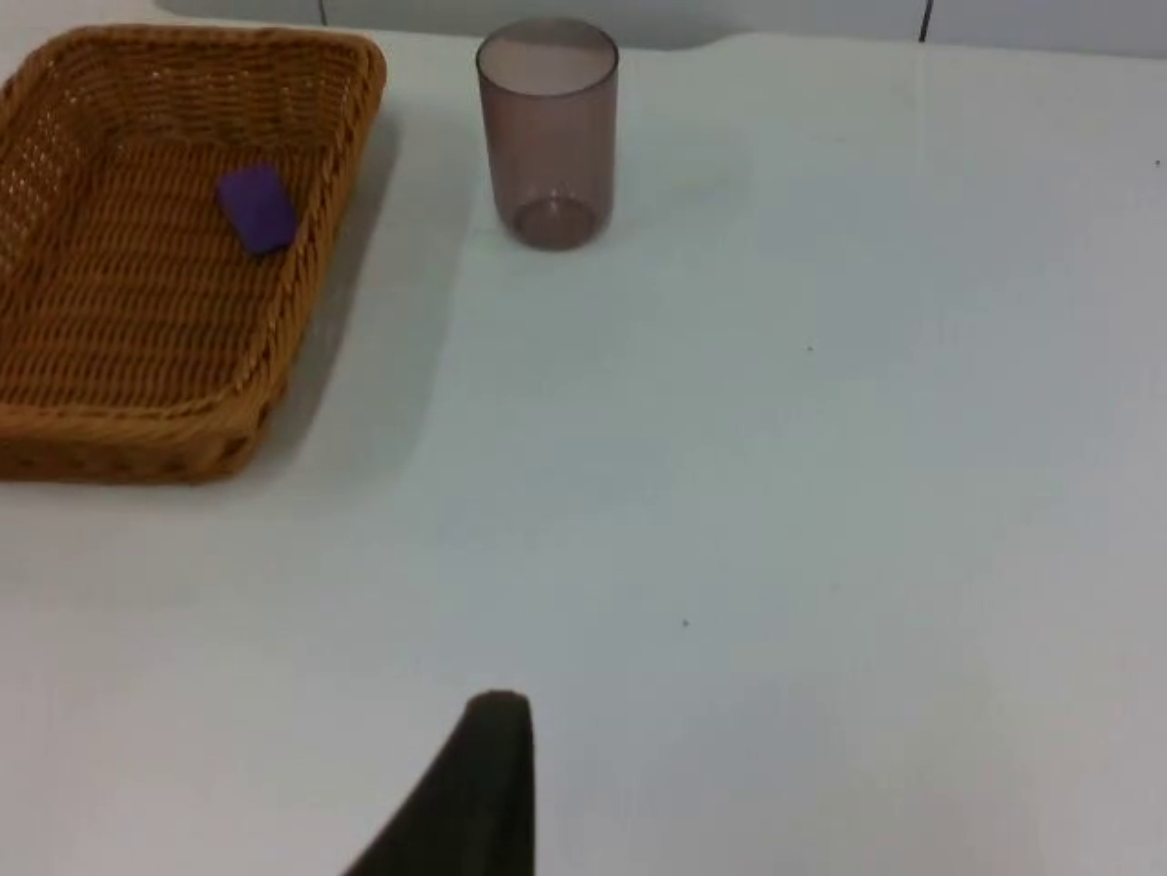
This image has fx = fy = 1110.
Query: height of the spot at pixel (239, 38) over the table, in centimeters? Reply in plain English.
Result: It's 6 centimeters up.
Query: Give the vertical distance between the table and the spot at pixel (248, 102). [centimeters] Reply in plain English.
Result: Its height is 3 centimeters.
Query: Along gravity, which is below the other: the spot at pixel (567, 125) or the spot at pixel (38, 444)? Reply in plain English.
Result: It's the spot at pixel (38, 444).
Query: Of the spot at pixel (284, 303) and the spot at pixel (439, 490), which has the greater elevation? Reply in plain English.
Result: The spot at pixel (284, 303) is higher.
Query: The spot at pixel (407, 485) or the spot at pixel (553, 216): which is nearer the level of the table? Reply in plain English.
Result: The spot at pixel (407, 485) is lower.
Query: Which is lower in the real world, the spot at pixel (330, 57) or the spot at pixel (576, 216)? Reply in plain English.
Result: The spot at pixel (576, 216) is lower.
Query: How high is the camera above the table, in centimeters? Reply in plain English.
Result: It's 38 centimeters up.
